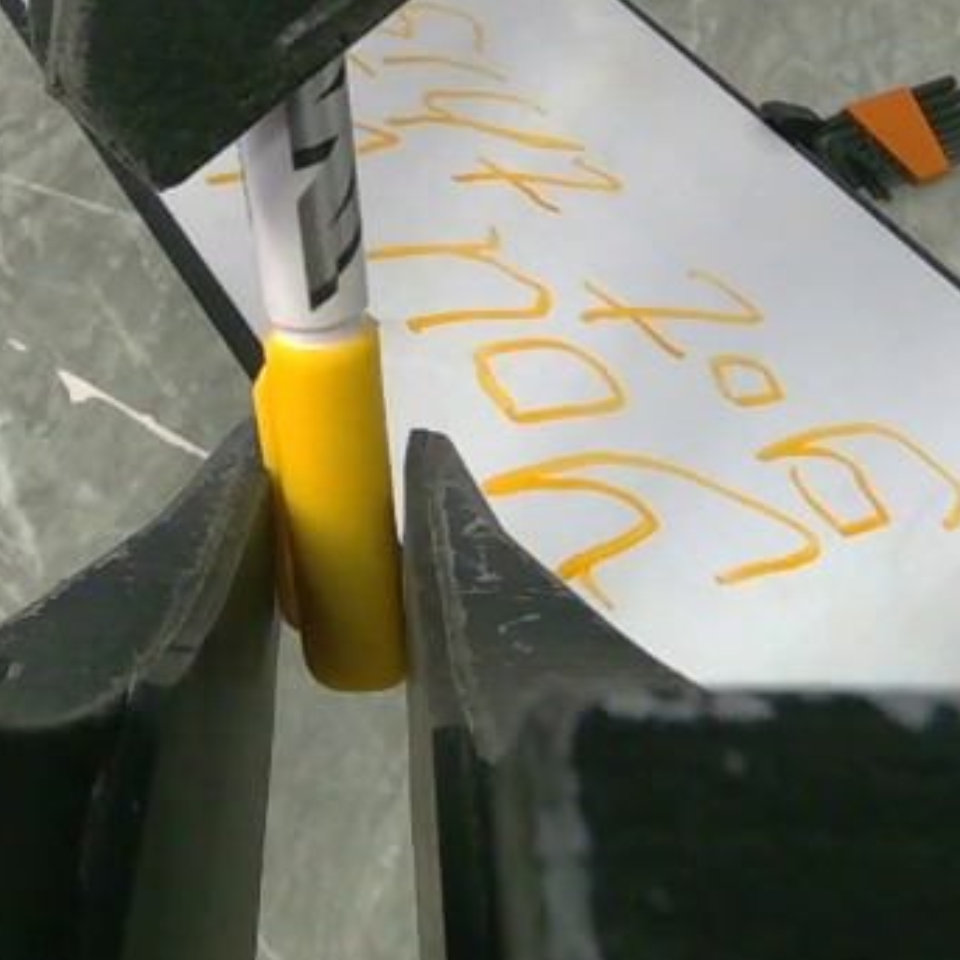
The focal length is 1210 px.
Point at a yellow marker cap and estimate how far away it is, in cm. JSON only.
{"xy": [320, 407], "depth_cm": 11.5}
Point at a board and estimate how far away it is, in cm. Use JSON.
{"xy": [813, 477], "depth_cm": 32.7}
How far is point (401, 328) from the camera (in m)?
0.313
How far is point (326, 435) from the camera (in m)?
0.116
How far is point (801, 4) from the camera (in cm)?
58.5
